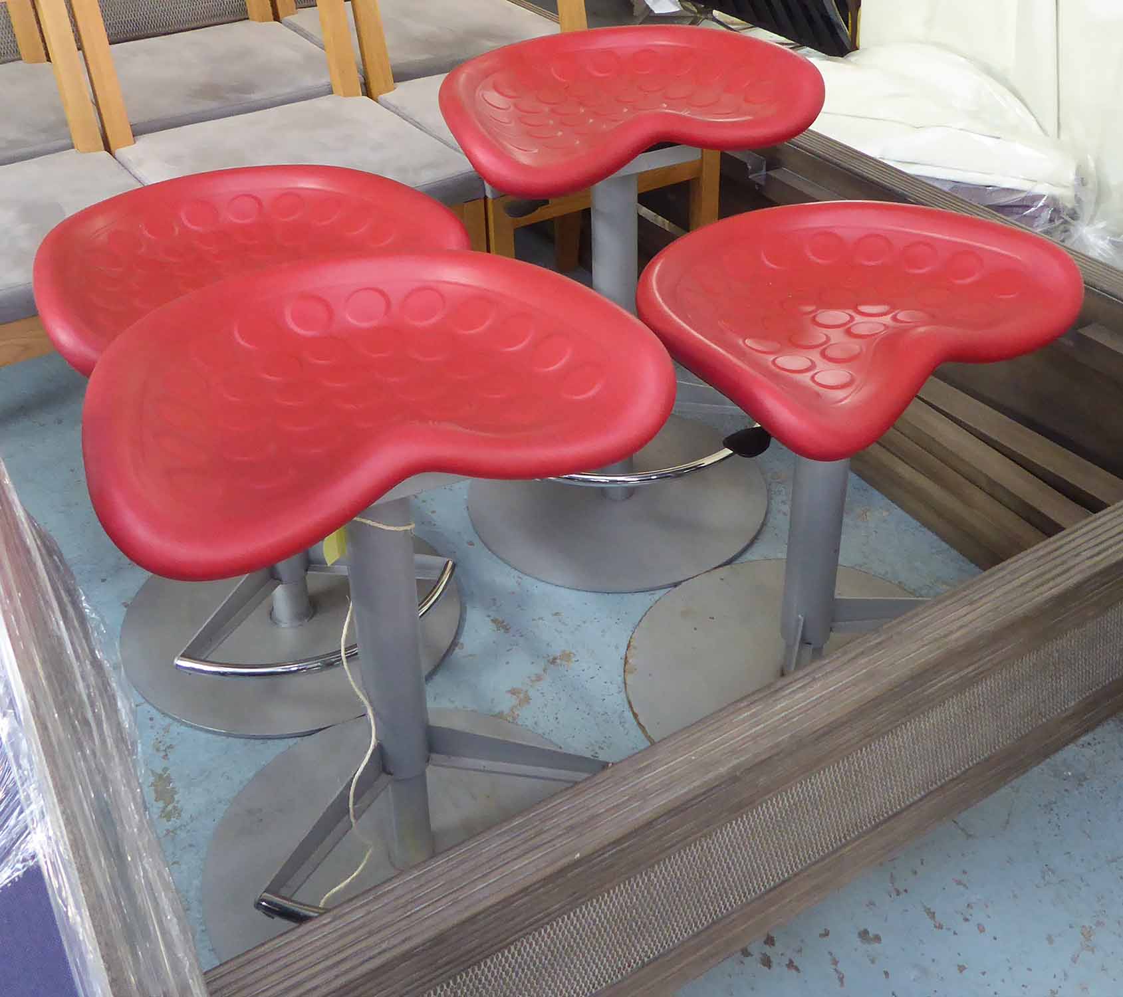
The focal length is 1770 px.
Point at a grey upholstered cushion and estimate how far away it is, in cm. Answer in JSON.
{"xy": [309, 144], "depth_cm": 215.0}
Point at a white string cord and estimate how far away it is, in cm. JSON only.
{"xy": [371, 722], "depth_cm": 155.4}
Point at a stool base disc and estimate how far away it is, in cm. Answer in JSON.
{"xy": [310, 794], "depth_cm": 174.3}
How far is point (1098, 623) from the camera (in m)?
1.49
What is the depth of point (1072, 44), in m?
2.31
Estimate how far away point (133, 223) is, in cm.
161.8
